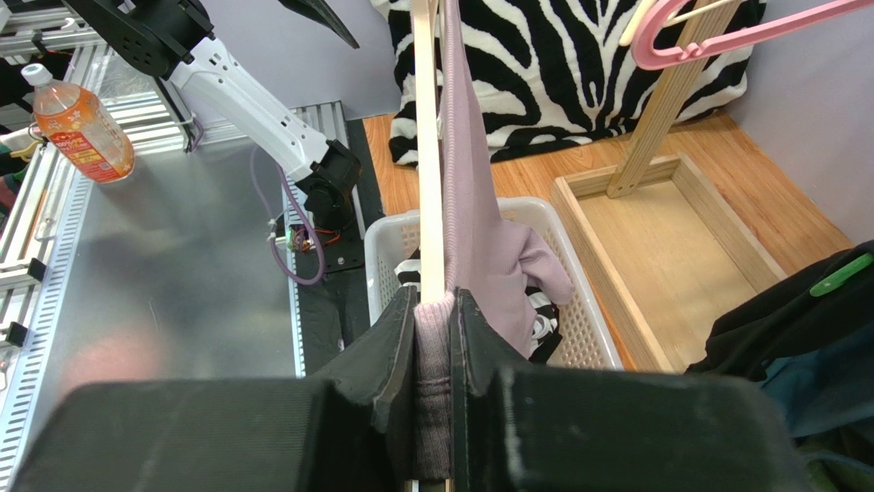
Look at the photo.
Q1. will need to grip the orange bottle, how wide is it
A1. Roughly 4.0in.

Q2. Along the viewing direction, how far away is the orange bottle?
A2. Roughly 27.7in.

